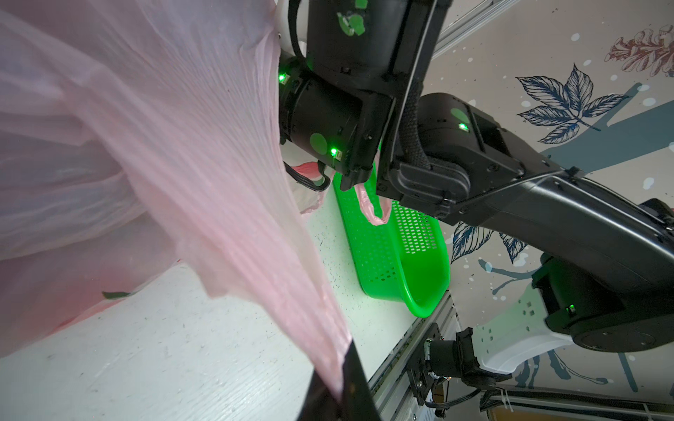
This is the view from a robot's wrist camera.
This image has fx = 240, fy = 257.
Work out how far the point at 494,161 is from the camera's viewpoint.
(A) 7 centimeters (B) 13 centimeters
B
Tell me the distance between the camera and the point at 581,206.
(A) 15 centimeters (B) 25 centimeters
A
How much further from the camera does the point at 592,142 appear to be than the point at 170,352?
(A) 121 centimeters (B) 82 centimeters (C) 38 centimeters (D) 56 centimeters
C
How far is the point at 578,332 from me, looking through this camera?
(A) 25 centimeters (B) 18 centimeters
A
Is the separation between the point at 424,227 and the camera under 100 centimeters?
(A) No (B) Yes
B
